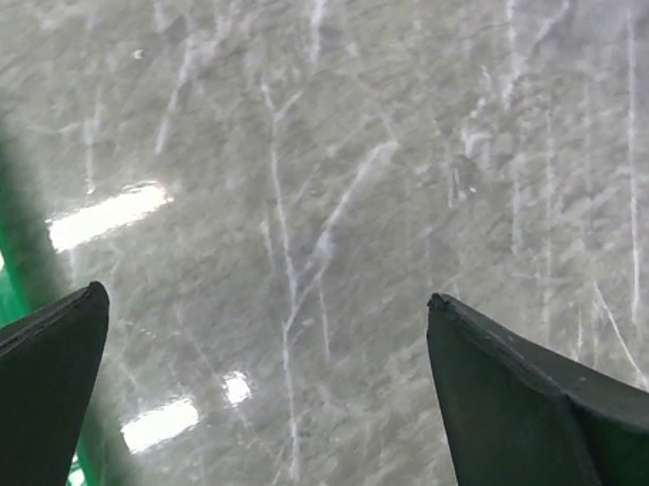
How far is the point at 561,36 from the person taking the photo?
1.449 feet

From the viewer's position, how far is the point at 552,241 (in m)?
0.44

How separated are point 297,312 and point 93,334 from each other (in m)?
0.26

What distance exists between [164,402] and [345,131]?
22.6 cm

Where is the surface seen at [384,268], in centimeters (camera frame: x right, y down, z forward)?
(4.3, 1.9, 40.8)

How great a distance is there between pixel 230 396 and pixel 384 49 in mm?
270

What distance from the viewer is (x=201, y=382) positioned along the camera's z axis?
37.7 cm

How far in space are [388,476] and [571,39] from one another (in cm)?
36.2

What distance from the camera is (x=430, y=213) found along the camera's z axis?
0.42 meters

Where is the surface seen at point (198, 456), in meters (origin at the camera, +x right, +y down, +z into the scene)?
(-0.086, 0.146, 0.377)

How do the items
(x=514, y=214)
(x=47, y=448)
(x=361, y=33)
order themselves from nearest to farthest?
(x=47, y=448), (x=361, y=33), (x=514, y=214)

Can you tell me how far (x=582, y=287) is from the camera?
0.45 metres

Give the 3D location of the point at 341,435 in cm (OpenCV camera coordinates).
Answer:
(1.2, 13.8, 40.2)

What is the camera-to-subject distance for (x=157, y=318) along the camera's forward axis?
14.53 inches

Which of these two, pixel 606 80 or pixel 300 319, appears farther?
pixel 606 80

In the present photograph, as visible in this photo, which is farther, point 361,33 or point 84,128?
point 361,33

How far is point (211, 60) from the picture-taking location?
376 mm

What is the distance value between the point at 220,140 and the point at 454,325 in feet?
0.93

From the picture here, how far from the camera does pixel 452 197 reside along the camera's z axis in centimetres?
42.0

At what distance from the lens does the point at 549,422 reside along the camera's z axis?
0.272ft

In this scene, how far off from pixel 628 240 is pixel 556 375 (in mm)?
419

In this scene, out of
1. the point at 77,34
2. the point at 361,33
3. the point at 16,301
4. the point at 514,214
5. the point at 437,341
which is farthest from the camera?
the point at 514,214

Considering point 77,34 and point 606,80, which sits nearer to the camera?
point 77,34
